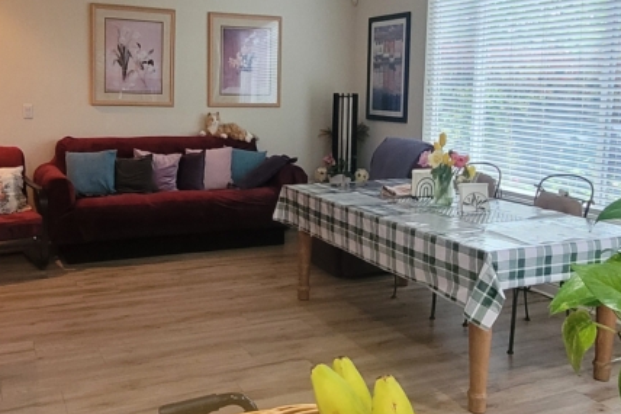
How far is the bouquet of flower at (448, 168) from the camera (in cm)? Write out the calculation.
Edges: (442, 131), (449, 206)
Actual size ≈ 37.6 cm
Size in pixels = √((449 - 442)² + (206 - 131)²) = 75 px
Focal length ≈ 630 px
Distance = focal length · actual size / size in pixels = 630 · 37.6 / 75 = 315.8 cm
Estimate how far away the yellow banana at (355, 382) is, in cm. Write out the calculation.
Edges: (335, 358), (371, 403)
Actual size ≈ 6.5 cm
Size in pixels = √((371 - 335)² + (403 - 358)²) = 58 px
Distance = focal length · actual size / size in pixels = 630 · 6.5 / 58 = 70.6 cm
